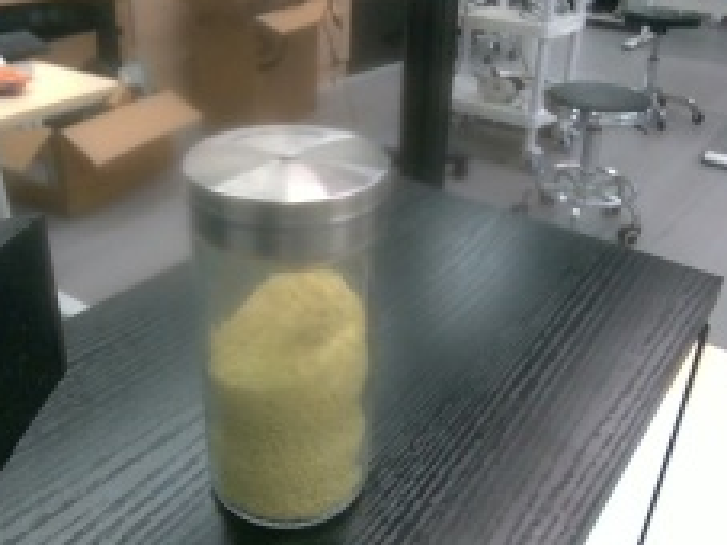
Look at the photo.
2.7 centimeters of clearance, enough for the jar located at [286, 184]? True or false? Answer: False
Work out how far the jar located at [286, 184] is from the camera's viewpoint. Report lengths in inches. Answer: 6.0
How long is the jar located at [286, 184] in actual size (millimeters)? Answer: 107
